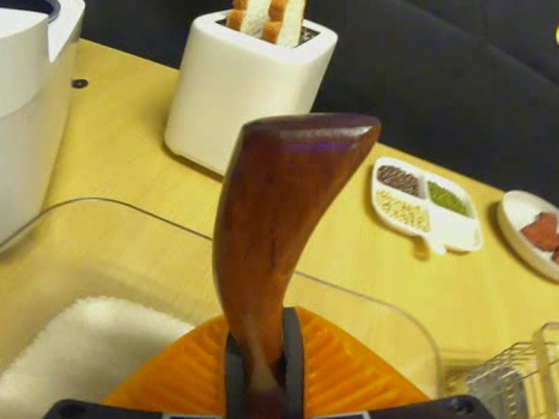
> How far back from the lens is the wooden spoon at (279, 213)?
8.4 centimeters
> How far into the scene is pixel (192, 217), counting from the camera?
35.1 centimeters
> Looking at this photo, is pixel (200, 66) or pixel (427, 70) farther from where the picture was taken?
Pixel (427, 70)
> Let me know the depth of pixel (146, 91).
51.1 centimeters
